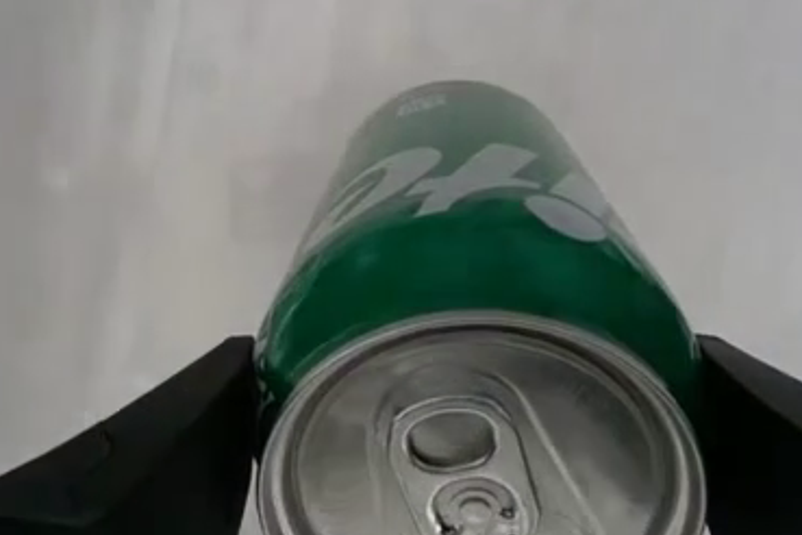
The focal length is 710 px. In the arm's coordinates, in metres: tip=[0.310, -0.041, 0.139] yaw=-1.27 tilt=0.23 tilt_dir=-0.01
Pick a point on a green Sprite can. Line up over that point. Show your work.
Green Sprite can: pixel (481, 488)
Spot straight below the gripper: (434, 375)
Offset right in the image ≈ 0.002 m
Offset up in the image ≈ -0.007 m
Image right, in the arm's axes = (cos(yaw), sin(yaw)) = (cos(-1.27), sin(-1.27)) = (0.296, -0.955)
Image up, in the arm's axes = (-sin(yaw), cos(yaw)) = (0.955, 0.296)
Move = offset right × image right + offset up × image up = 0.002 × (0.296, -0.955) + (-0.007) × (0.955, 0.296) = (-0.006, -0.004) m
New position = tip + move = (0.310, -0.041) + (-0.006, -0.004) = (0.304, -0.045) m
Length of the move = √((-0.006)² + (-0.004)²) = 0.007 m
Lined up before moving (within 0.02 m)? 0.007 < 0.02, so yes
